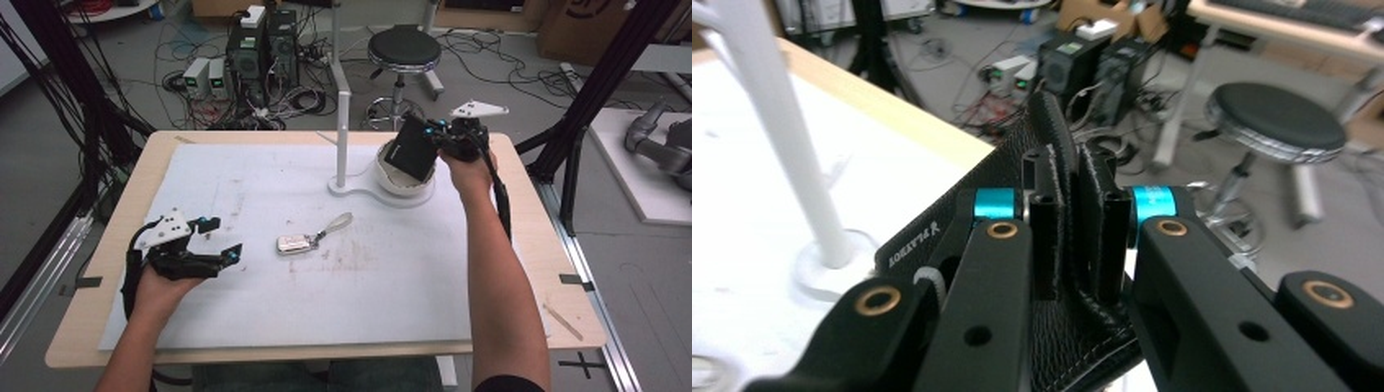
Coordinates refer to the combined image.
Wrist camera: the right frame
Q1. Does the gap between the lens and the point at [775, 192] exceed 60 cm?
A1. No

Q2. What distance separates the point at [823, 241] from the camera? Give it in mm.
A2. About 242 mm

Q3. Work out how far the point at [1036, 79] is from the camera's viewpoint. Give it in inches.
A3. About 59.8 in

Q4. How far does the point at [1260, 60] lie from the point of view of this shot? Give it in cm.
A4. About 136.3 cm

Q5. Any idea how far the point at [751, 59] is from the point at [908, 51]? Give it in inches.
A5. About 85.9 in

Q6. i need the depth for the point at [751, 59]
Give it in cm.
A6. About 15.8 cm

